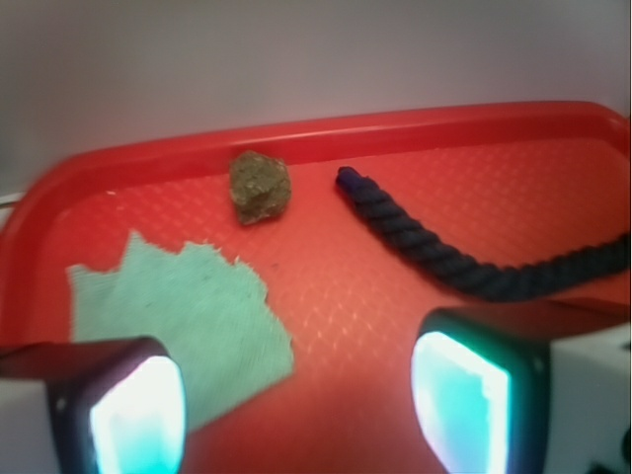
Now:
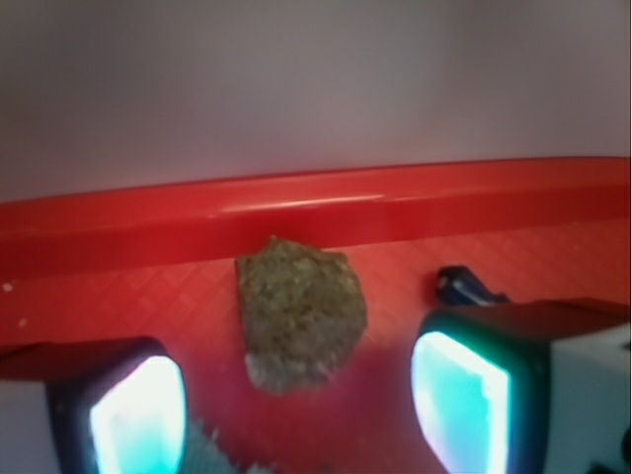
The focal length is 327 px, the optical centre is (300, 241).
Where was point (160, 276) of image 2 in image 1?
[196, 183]
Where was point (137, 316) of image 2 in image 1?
[185, 201]
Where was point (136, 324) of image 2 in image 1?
[185, 204]
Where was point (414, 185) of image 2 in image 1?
[326, 129]
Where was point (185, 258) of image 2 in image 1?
[209, 173]
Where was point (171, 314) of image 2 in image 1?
[202, 199]
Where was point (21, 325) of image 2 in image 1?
[123, 209]
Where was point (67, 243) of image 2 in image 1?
[150, 165]
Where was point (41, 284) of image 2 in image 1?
[134, 190]
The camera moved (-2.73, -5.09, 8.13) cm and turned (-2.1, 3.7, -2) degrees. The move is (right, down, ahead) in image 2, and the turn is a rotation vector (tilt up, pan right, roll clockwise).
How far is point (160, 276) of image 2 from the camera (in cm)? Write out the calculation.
Match in image 1: (196, 183)
Lens distortion: small
Corrected for the turn = (196, 183) rotated by (2.1, -3.7, 2) degrees = (174, 165)
Shift in y = 165 − 276 = -111 px
Pixels from centre = 165 − 241 = -76 px
Depth = (focal length × move down − pixels from centre × move ahead) / shift = (327 × (-5.09) − (-76) × 8.13) / (-111) = (-1664.43 − (-617.88)) / (-111) = -1046.55 / (-111) = 9.4 cm
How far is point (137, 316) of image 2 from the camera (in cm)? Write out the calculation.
Match in image 1: (185, 201)
Lens distortion: small
Corrected for the turn = (185, 201) rotated by (2.1, -3.7, 2) degrees = (162, 183)
Shift in y = 183 − 316 = -133 px
Pixels from centre = 183 − 241 = -58 px
Depth = (focal length × move down − pixels from centre × move ahead) / shift = (327 × (-5.09) − (-58) × 8.13) / (-133) = (-1664.43 − (-471.54)) / (-133) = -1192.89 / (-133) = 9.0 cm
